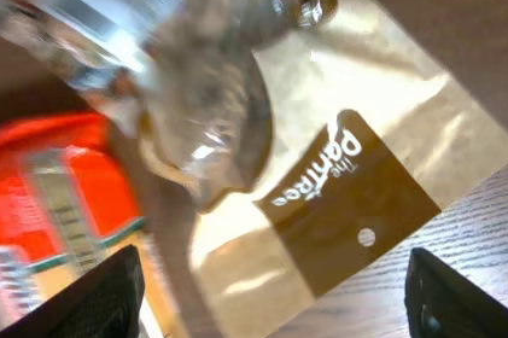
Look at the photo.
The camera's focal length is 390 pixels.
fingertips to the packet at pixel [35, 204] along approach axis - 77 millimetres.
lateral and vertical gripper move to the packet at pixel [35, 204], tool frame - Left by 113 millimetres, then down by 39 millimetres.
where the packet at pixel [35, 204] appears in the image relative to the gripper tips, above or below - Above.
